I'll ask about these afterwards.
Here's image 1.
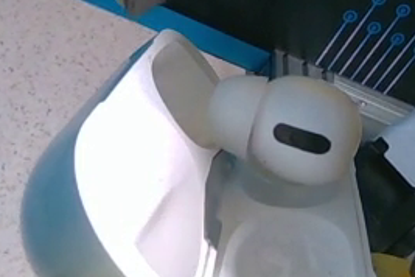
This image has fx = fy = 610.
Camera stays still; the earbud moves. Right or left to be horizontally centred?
left
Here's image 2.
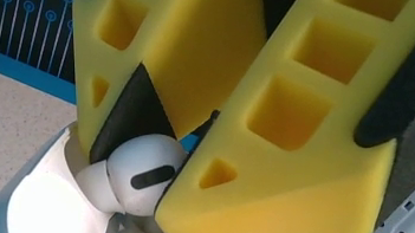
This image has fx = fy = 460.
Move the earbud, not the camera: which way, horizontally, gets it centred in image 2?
right
